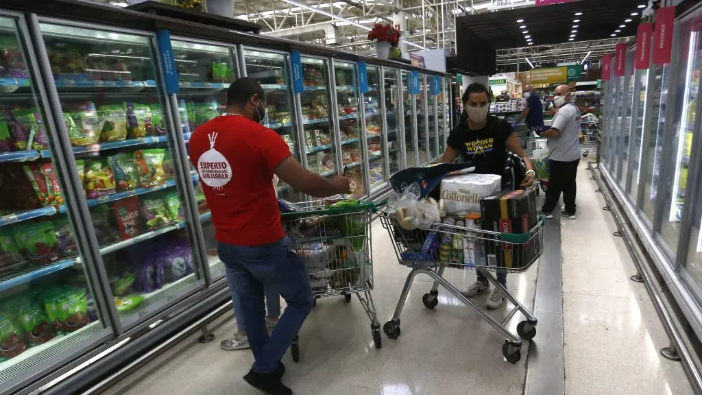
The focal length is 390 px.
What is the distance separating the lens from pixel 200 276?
3.18m

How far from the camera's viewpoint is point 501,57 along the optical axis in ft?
77.6

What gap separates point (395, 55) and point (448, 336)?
4948mm

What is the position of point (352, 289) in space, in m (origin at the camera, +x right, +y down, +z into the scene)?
(0.01, 0.58, 2.48)

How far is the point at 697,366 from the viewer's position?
2139mm

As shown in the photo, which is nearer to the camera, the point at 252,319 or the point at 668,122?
the point at 252,319

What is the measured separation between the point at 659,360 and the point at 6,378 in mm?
3595

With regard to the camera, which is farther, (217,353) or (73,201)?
(217,353)

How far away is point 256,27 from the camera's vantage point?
3.52m

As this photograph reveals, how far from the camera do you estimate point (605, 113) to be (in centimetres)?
744

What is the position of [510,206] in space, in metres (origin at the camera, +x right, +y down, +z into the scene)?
(0.84, 0.05, 2.08)

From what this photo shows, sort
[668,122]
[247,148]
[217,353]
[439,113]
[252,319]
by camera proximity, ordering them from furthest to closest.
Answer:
[439,113], [668,122], [217,353], [252,319], [247,148]

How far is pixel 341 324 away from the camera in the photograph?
9.66ft

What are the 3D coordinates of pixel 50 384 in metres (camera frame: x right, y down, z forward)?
(-1.62, 1.01, 2.12)

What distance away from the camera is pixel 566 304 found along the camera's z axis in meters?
2.96

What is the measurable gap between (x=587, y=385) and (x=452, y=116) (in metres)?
9.79

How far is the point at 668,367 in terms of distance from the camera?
2.22 meters

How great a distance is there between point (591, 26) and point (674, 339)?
9074 mm

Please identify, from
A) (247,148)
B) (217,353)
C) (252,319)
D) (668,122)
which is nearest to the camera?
(247,148)

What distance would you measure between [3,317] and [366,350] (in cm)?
214

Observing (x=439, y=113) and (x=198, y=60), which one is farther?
(x=439, y=113)

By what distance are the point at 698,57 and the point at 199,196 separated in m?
4.08

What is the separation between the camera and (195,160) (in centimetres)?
203
